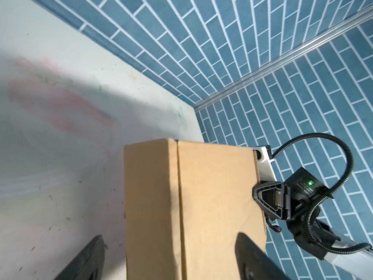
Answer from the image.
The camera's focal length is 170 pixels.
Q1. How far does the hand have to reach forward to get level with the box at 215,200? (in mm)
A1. About 59 mm, forward only.

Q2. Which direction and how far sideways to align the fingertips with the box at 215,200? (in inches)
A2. Approximately 1.9 in right.

